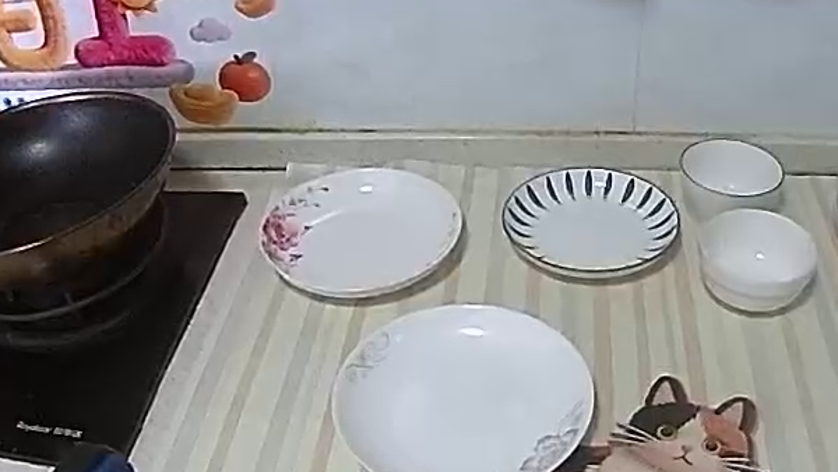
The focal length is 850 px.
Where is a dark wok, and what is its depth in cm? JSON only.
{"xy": [34, 200], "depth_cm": 80.8}
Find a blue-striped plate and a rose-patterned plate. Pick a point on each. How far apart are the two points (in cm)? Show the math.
Blue-striped plate: pixel (592, 224), depth: about 89.2 cm
Rose-patterned plate: pixel (362, 231), depth: about 89.2 cm
Difference in the image plane: about 24.2 cm
Depth difference = 89.2 - 89.2 = 0.0 cm
Straight-line distance = sqrt(difference in the image plane^2 + depth difference^2) = sqrt(24.2^2 + 0.0^2) = 24.2 cm
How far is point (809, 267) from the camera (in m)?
0.74
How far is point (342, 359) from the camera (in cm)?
73.9
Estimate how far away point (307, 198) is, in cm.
92.2
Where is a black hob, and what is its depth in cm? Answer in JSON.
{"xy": [27, 365], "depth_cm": 71.5}
